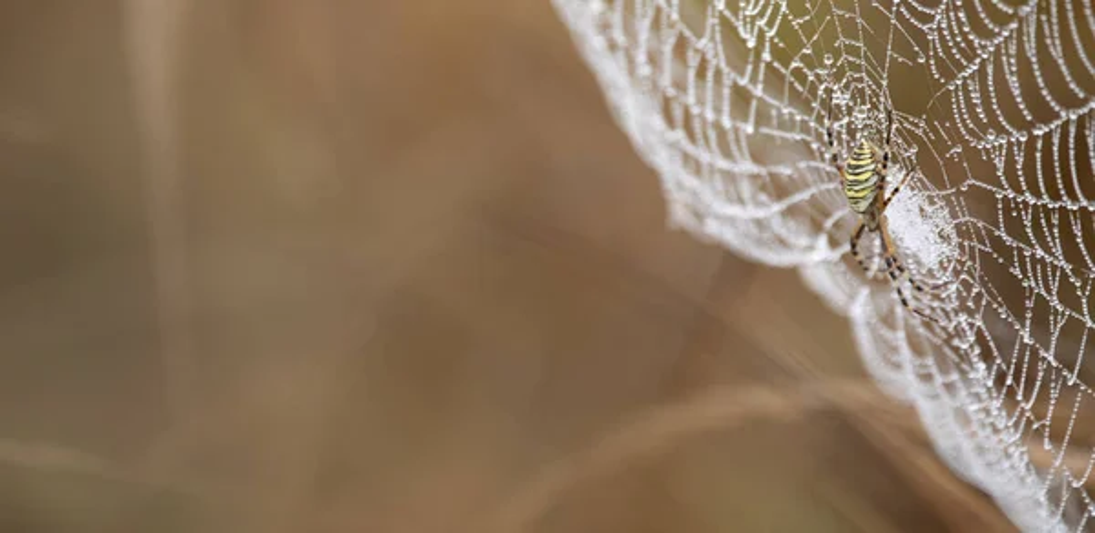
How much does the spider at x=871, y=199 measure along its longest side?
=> 3.2cm
